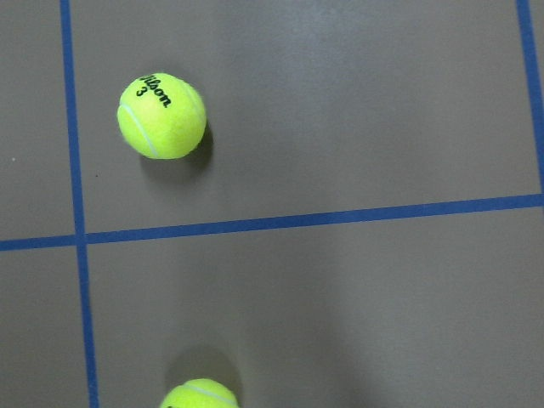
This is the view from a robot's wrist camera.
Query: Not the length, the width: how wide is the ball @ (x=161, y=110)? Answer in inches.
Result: In reality, the ball @ (x=161, y=110) is 2.4 inches wide.
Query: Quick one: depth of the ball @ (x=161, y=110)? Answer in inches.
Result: The z-distance from the camera to the ball @ (x=161, y=110) is 10.7 inches.
